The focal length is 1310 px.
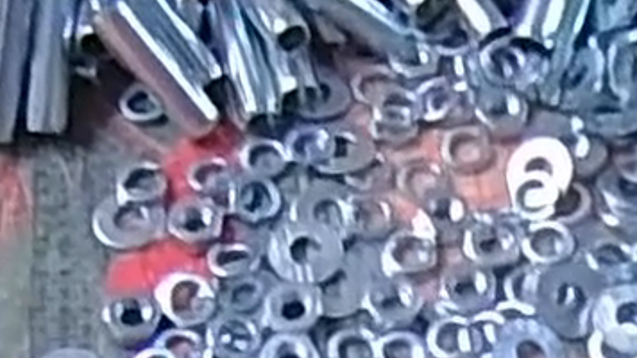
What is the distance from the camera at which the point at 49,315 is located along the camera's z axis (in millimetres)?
321

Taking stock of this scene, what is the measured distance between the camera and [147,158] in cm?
34.7

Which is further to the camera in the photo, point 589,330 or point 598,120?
point 598,120

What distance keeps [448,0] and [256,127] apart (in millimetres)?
67

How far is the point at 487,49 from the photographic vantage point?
35.8 centimetres

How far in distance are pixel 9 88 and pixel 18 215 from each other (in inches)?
1.35

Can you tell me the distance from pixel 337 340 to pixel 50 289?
73mm

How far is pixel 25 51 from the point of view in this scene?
344mm

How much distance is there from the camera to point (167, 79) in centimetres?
34.4

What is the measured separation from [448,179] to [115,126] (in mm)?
91

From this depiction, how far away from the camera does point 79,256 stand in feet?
1.088

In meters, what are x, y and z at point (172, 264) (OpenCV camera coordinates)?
(-0.037, 0.022, 0.330)

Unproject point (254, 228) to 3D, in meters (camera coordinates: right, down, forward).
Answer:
(-0.016, 0.013, 0.335)

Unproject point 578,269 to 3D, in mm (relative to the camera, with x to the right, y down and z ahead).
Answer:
(64, 22, 326)

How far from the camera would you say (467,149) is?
35.1 centimetres

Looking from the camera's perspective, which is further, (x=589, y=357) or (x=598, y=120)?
(x=598, y=120)

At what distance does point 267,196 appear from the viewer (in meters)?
0.341

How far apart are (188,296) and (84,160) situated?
0.052 metres

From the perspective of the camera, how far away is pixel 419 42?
0.366 m

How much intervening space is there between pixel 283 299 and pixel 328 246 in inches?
0.76
